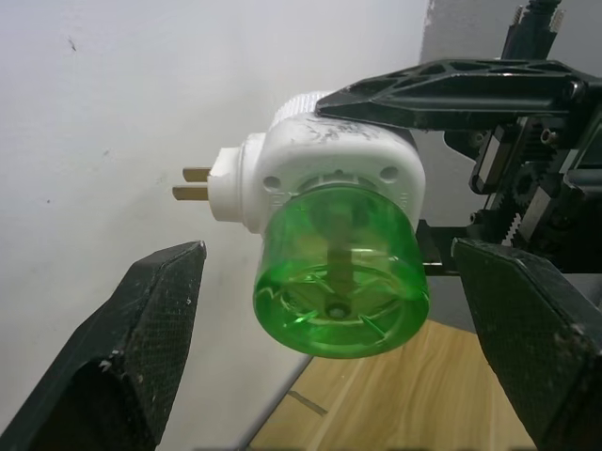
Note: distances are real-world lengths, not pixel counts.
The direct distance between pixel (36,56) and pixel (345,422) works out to 362mm.
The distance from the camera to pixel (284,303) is 99mm.
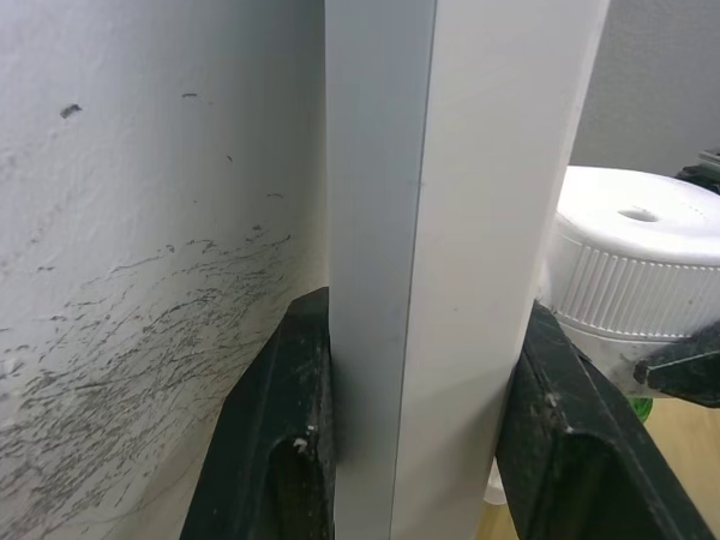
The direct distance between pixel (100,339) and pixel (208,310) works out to 22mm.
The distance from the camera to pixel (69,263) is 66mm.
